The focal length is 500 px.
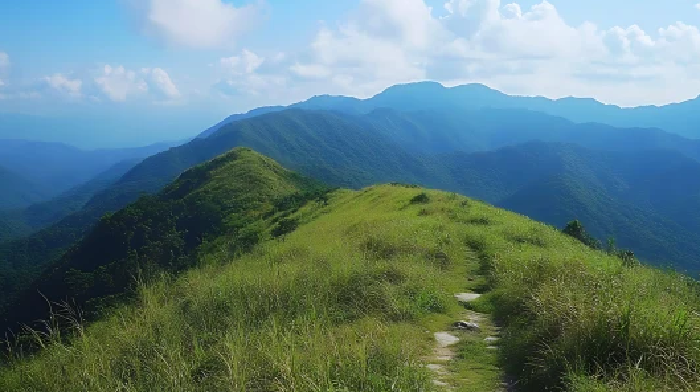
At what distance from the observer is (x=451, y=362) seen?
25.4ft

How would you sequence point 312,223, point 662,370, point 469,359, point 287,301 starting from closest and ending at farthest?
point 662,370 < point 469,359 < point 287,301 < point 312,223

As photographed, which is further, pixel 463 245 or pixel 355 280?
pixel 463 245

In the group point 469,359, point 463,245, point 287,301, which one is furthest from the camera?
point 463,245

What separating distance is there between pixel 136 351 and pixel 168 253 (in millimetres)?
53390

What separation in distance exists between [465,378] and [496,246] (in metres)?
8.74

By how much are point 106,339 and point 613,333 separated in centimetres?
784

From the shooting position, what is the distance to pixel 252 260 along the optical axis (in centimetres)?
1592

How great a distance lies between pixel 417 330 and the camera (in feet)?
29.2

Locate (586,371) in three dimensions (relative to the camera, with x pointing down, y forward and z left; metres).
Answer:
(2.14, 5.89, -2.88)

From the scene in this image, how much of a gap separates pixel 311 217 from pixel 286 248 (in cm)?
2033

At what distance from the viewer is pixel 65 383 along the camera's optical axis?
649 cm

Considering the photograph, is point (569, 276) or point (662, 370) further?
point (569, 276)

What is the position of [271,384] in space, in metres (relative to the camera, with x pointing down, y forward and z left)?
(2.04, 5.27, 0.84)

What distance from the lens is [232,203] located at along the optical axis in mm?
66002

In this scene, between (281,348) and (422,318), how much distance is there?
4.11m

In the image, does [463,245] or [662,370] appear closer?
[662,370]

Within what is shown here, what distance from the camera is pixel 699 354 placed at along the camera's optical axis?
18.7 ft

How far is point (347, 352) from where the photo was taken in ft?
20.5

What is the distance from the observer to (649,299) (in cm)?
742

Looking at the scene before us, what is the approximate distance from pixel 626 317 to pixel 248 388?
4.78 m

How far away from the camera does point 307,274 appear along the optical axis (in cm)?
1097

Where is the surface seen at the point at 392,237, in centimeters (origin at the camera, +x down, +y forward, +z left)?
(135, 1562, -134)
